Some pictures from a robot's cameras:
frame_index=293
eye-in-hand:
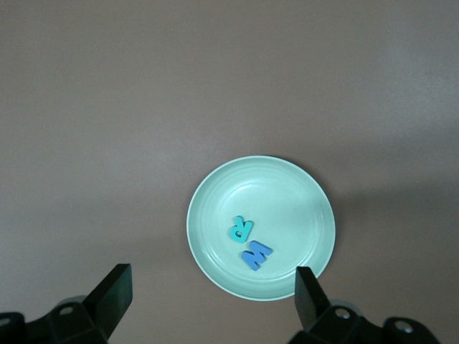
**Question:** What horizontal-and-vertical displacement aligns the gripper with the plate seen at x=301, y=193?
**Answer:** right 10.4 cm; up 1.8 cm

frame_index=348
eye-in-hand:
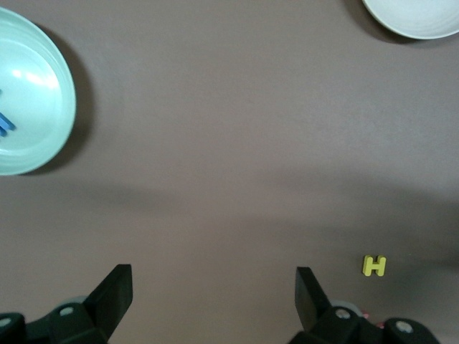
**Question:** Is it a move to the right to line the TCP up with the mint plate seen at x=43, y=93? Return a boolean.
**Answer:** false

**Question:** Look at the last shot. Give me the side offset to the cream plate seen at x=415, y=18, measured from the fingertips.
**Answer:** right 24.7 cm

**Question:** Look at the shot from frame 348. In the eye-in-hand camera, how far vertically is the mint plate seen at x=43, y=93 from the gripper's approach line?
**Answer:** up 15.0 cm

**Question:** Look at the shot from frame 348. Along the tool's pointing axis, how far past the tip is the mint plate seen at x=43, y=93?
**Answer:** 20.2 cm

